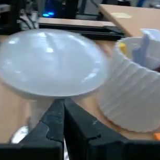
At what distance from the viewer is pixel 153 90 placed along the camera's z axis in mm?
246

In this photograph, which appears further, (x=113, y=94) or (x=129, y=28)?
(x=129, y=28)

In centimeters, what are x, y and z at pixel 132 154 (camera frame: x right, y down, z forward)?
(1.0, 1.5, 3.7)

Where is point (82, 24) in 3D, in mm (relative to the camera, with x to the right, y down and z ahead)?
(8, -210, 656)

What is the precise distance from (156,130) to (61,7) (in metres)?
2.191

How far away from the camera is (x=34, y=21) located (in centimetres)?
56.2

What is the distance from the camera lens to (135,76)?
0.249 m

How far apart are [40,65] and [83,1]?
313.1 cm

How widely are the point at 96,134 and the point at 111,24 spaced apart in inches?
28.11

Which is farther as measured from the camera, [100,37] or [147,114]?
[100,37]

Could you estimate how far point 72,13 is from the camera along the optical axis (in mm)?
2419

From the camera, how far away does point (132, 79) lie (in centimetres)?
25.4

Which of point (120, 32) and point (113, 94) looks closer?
point (113, 94)

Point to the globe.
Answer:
[50, 61]

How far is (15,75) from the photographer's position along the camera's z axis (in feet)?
0.396

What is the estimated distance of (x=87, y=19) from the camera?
116.26 inches

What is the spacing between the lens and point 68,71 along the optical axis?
133 mm

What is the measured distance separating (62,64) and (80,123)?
0.073 m
